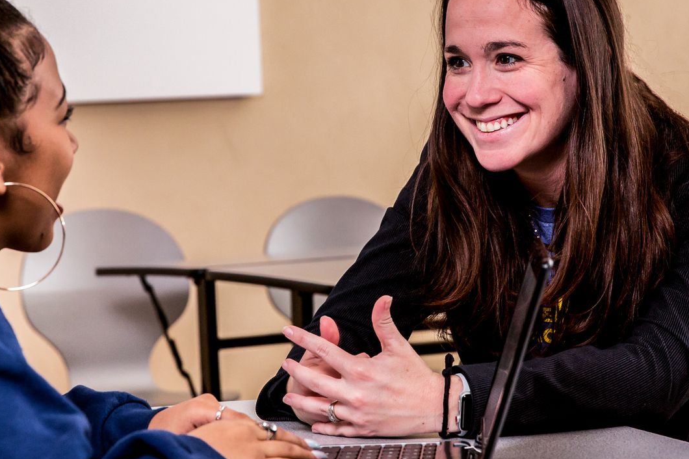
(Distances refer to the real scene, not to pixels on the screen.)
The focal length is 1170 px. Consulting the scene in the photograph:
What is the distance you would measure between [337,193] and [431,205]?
2.80 meters

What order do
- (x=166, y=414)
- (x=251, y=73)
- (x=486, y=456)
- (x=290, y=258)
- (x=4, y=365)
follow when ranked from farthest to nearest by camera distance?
(x=251, y=73), (x=290, y=258), (x=166, y=414), (x=486, y=456), (x=4, y=365)

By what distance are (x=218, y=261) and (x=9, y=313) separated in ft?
3.00

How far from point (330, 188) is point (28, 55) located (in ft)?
11.1

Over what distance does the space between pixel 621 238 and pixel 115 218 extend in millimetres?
2335

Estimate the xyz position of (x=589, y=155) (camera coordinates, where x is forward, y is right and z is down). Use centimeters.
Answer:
(151, 31, -10)

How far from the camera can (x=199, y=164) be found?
13.7 feet

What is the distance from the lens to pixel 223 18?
4098mm

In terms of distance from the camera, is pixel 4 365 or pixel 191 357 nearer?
pixel 4 365

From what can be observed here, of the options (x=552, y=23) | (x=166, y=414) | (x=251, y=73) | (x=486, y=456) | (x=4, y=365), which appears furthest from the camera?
(x=251, y=73)

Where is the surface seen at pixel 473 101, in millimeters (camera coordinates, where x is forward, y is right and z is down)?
(1558, 171, -170)

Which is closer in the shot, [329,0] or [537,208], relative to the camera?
[537,208]

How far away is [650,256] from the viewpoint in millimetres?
1426

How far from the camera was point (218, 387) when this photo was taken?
10.6 feet

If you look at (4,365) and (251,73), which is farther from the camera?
(251,73)

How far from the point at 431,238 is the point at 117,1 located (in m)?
2.62

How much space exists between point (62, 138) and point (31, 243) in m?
0.11

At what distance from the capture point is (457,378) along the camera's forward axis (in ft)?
4.16

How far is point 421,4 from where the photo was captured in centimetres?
444

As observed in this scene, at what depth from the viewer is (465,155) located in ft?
5.35

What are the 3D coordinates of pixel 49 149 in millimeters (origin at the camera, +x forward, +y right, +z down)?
(1028, -261, -70)

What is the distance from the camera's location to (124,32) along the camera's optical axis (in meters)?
3.95

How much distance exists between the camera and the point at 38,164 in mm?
1026
